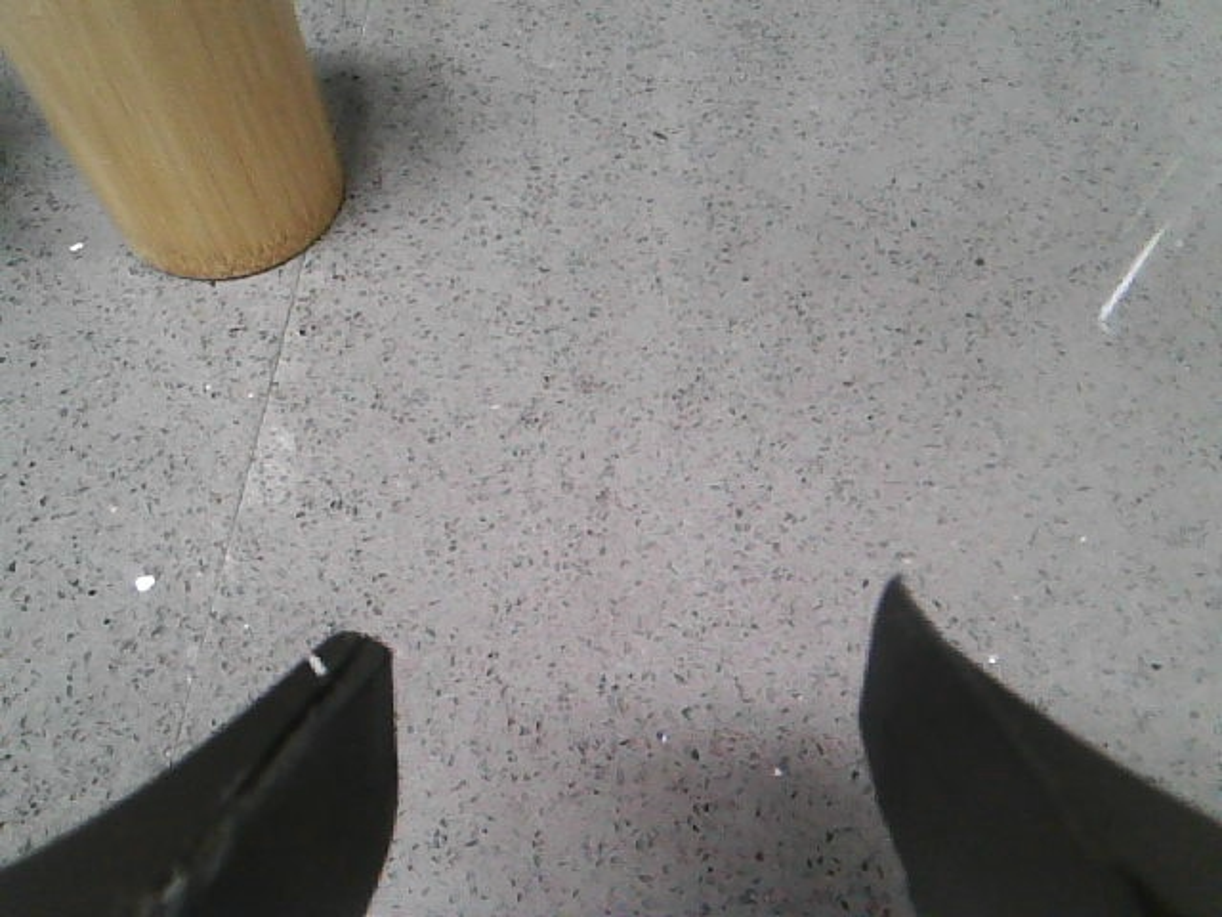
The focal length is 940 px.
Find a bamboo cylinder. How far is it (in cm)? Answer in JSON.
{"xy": [184, 104], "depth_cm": 26.2}
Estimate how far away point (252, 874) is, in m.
0.077
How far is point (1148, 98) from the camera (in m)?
0.378
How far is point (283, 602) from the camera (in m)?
0.268
